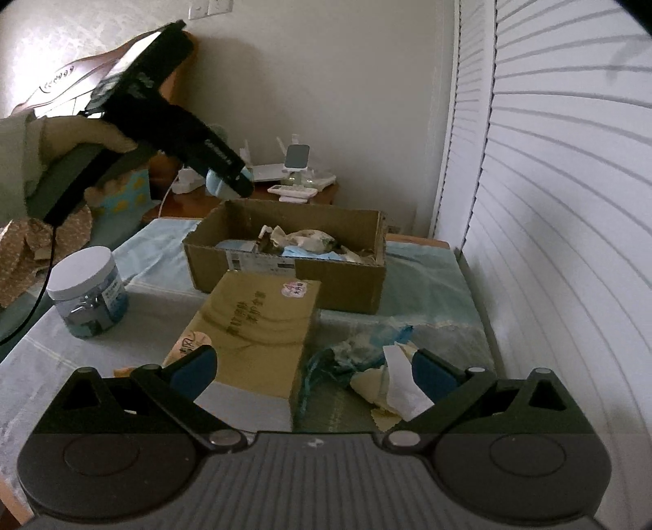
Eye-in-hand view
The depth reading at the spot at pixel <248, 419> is 7.6 in.
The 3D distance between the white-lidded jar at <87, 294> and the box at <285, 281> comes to 8.6 in.
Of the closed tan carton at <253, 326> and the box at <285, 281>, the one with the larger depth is the box.
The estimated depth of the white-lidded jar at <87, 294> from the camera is 10.3 in.
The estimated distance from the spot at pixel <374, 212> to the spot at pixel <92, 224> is 31.8 in.
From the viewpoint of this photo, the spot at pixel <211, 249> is 12.3 in away.
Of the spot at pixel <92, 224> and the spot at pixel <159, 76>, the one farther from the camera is the spot at pixel <92, 224>.
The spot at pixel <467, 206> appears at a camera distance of 18.1 in.
